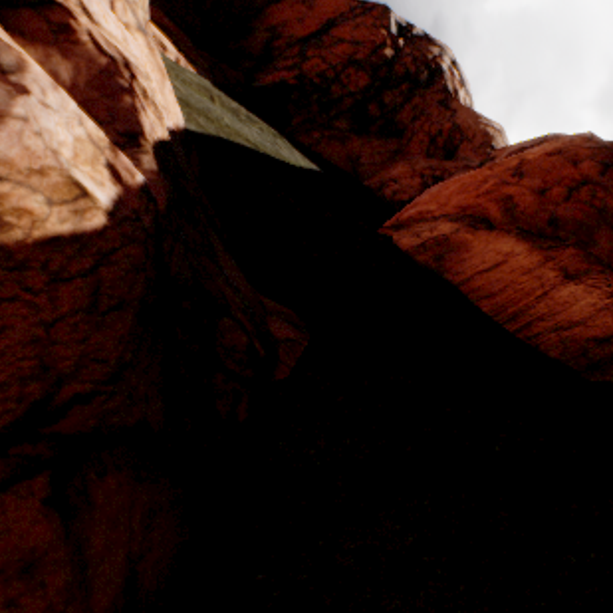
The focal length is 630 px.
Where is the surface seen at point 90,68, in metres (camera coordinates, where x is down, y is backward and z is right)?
(-3.12, -8.75, -2.83)

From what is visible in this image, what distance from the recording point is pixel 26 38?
8.47 meters

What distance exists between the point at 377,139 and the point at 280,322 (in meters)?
23.3

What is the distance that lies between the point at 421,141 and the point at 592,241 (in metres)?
17.8

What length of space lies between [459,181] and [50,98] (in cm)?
1362

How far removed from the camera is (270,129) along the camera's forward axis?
24.6 metres

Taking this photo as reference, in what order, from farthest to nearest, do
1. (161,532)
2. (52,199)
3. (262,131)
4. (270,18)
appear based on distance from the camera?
(270,18), (262,131), (161,532), (52,199)

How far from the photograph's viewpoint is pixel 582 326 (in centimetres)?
1429

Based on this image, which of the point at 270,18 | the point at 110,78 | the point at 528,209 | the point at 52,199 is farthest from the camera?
the point at 270,18

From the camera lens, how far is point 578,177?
52.1 feet

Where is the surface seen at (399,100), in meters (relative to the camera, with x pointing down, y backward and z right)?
(-10.62, -33.39, 4.93)

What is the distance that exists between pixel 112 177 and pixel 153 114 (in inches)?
94.3

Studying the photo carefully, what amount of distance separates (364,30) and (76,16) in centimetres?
2790

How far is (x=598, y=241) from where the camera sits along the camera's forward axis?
1568 centimetres

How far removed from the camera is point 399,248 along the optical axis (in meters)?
16.2

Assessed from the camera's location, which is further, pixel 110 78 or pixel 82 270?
pixel 110 78

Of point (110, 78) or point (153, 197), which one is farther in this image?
point (110, 78)

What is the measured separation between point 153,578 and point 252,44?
32241 millimetres

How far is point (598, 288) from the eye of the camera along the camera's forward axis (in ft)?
47.1

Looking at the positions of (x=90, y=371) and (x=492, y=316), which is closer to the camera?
(x=90, y=371)

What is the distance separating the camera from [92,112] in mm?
8362

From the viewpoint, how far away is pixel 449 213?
1773 centimetres

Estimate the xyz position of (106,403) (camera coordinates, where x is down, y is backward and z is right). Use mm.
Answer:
(1041, -6758, -2094)
